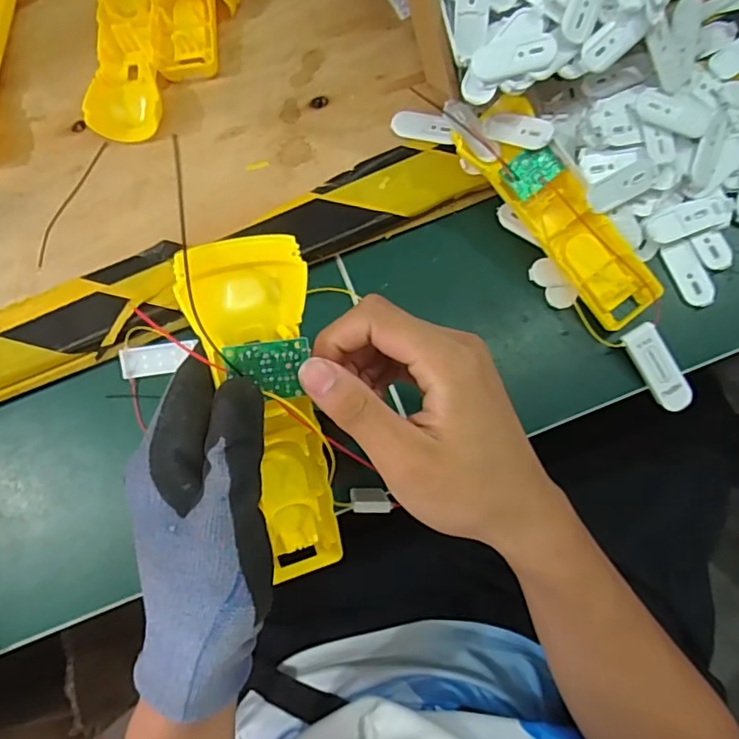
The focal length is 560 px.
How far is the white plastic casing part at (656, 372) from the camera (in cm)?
34.9
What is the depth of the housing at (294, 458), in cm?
25.3
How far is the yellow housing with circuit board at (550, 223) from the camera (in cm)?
35.8
